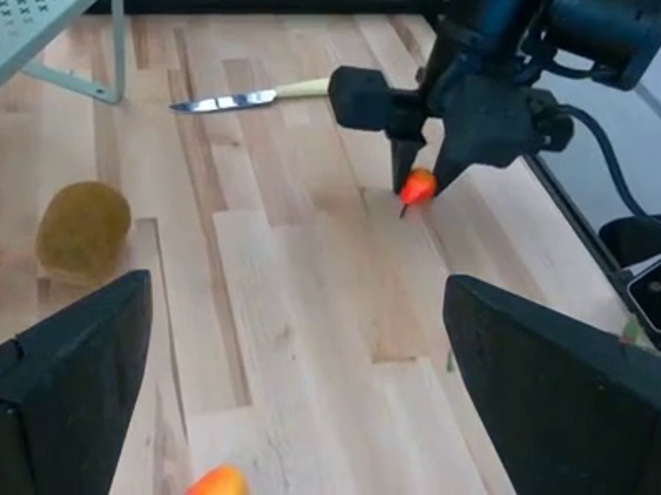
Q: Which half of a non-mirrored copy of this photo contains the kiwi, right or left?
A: left
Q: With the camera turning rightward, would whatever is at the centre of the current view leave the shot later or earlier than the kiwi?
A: later
